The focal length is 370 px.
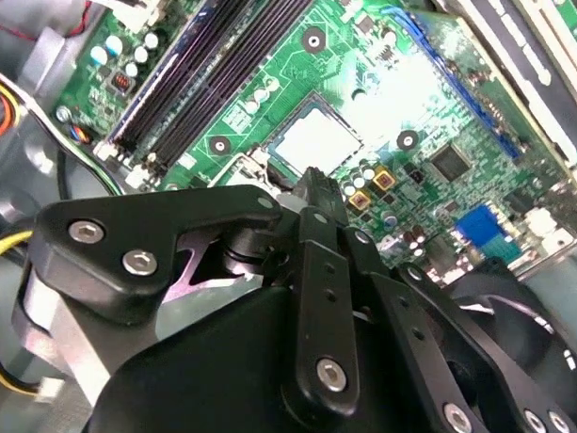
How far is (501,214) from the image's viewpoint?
23.4 centimetres

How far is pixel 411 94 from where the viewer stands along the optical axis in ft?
0.645

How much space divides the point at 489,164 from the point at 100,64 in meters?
0.222

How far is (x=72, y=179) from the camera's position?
9.23 inches

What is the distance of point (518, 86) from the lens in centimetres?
12.6

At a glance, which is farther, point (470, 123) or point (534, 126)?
point (470, 123)

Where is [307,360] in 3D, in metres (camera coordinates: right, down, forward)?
(0.003, 0.025, 0.064)

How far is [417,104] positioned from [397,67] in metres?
0.024

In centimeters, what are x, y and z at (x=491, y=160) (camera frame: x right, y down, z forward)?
(12.0, -3.3, 21.7)

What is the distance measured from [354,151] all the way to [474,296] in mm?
100

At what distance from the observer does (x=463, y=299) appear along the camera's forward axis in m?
0.196

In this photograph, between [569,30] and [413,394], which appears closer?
[413,394]

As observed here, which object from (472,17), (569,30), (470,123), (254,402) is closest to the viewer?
(254,402)

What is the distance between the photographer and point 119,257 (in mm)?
71

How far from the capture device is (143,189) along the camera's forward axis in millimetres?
212

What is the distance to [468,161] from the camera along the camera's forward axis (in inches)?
8.47

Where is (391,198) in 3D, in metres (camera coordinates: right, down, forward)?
(0.064, -0.011, 0.231)

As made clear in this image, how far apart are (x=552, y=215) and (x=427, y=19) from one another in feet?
0.468

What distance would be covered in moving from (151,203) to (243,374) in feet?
0.153

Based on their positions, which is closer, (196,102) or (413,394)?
(413,394)

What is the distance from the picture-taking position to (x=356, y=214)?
23.7cm

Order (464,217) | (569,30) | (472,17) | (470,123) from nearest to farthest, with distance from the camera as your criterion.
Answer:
(472,17)
(569,30)
(470,123)
(464,217)

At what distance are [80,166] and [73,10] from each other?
8.8cm
